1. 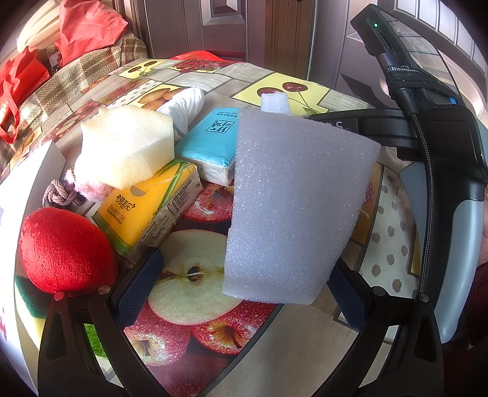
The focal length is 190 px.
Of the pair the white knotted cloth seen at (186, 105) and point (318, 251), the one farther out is the white knotted cloth seen at (186, 105).
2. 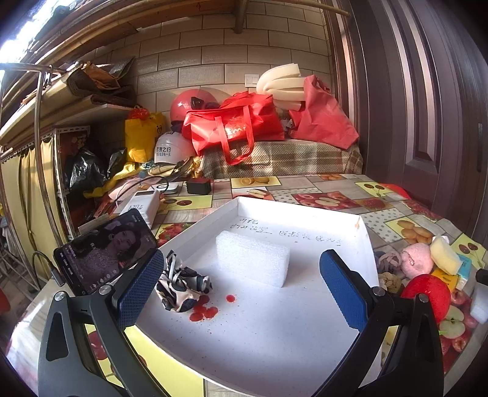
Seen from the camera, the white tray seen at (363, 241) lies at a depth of 228 millimeters.
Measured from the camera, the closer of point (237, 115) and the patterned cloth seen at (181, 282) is the patterned cloth seen at (181, 282).
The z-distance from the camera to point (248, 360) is 116 millimeters.
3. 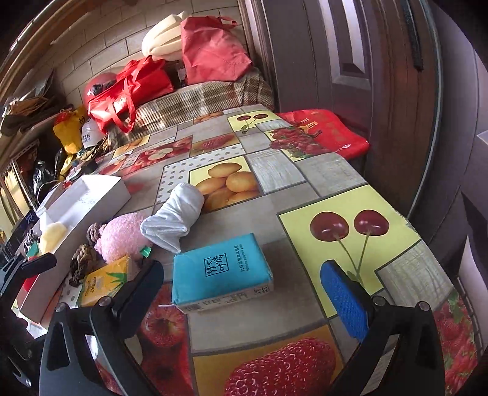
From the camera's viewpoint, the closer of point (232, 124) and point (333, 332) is point (333, 332).
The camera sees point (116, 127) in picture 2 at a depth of 890 millimeters.
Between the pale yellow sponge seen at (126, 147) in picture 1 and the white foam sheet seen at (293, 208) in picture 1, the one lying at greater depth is the pale yellow sponge.
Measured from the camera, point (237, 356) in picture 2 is 120 millimeters away.
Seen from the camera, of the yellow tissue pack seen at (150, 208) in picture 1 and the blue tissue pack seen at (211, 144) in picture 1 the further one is the blue tissue pack.
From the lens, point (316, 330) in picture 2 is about 138 millimeters away.
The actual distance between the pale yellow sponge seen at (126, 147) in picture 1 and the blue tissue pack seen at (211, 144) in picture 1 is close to 57 millimeters.
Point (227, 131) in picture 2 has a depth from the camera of 687 millimeters.
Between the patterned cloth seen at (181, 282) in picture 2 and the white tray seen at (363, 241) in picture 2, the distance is 247 millimeters.
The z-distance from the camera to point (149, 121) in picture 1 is 106 millimeters.
